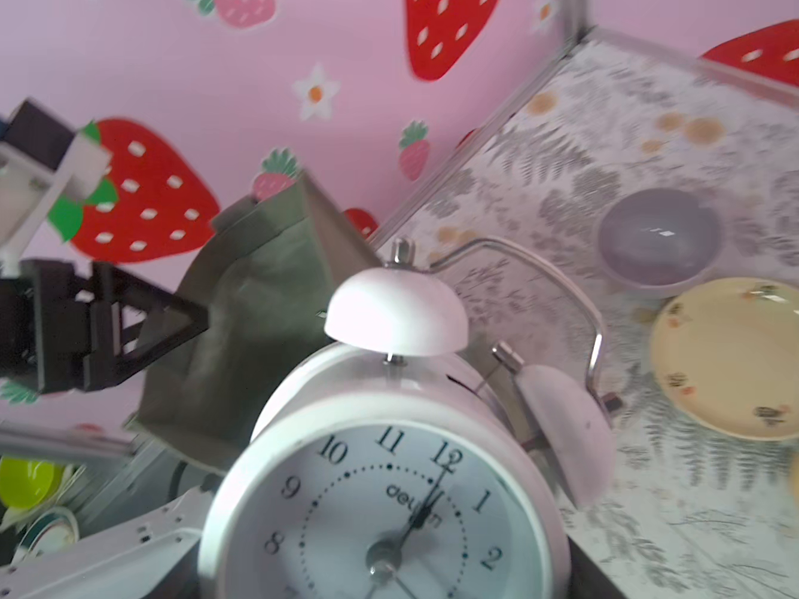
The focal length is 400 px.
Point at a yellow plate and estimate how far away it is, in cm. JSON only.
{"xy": [756, 361], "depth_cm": 38.7}
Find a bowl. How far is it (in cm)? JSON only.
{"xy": [27, 480], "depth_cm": 69.3}
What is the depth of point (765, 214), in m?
0.43
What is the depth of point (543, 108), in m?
0.61
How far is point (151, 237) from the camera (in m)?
0.51
